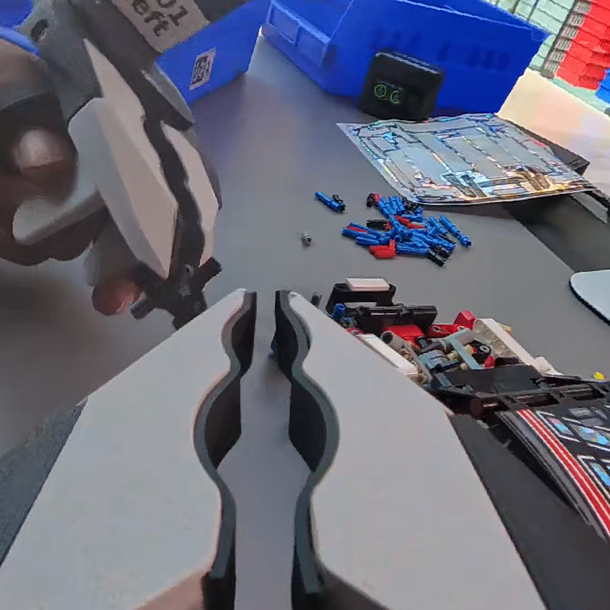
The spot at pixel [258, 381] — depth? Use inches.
Roughly 11 inches.
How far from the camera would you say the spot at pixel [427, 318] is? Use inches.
Roughly 12 inches.
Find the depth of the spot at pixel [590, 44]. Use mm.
Roughly 5033 millimeters.
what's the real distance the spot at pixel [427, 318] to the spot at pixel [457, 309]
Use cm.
Roughly 9 centimeters.
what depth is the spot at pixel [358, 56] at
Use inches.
Roughly 26 inches.
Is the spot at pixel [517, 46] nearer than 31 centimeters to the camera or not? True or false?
False.
